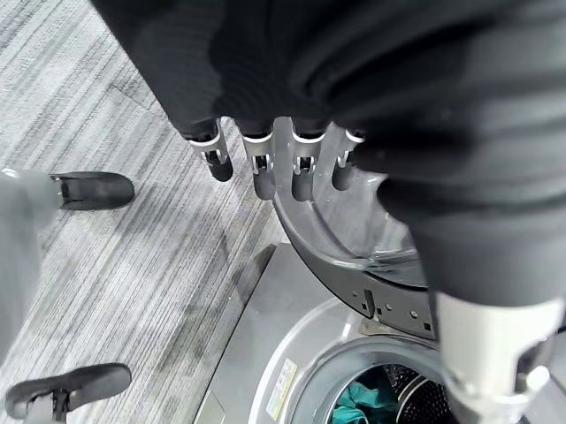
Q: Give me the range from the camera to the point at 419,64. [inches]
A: 1.9 inches
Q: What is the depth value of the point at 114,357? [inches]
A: 20.6 inches
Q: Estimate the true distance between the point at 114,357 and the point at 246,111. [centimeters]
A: 60.9 centimeters
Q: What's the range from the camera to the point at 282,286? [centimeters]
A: 54.9 centimeters
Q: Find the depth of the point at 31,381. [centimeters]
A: 46.6 centimeters
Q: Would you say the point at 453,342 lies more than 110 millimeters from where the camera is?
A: no
